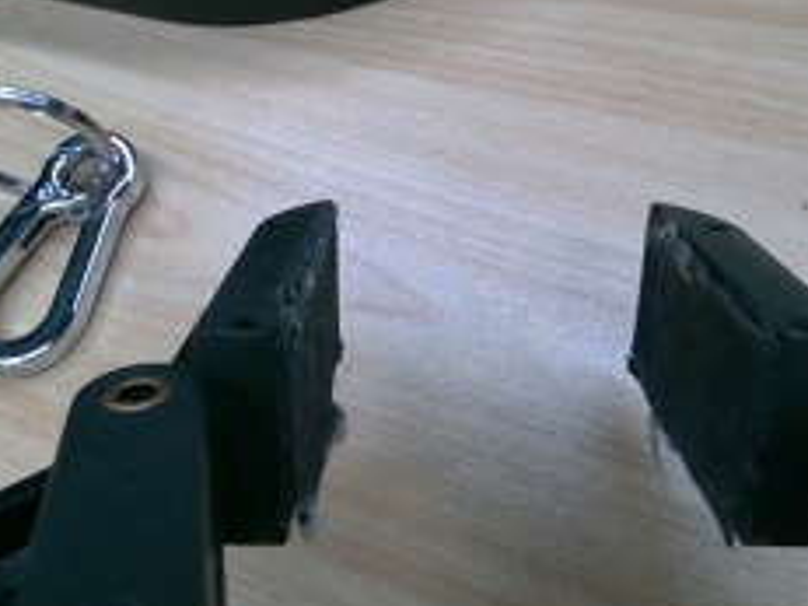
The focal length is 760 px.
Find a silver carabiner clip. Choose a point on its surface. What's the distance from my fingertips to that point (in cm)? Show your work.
Where the fingertips would meet: at (488, 296), depth ≈ 11.2 cm
Silver carabiner clip: at (89, 190), depth ≈ 14.3 cm
Ahead = object depth - fingertip depth = 14.3 - 11.2 = 3.1 cm
Right of the fingertips ≈ -7.3 cm
Down from the fingertips ≈ -1.8 cm
Straight-line distance = sqrt(ahead^2 + right^2 + down^2) = sqrt(3.1^2 + (-7.3)^2 + (-1.8)^2) = 8.1 cm
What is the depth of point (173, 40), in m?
0.170
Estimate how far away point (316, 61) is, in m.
0.163
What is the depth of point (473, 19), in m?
0.164
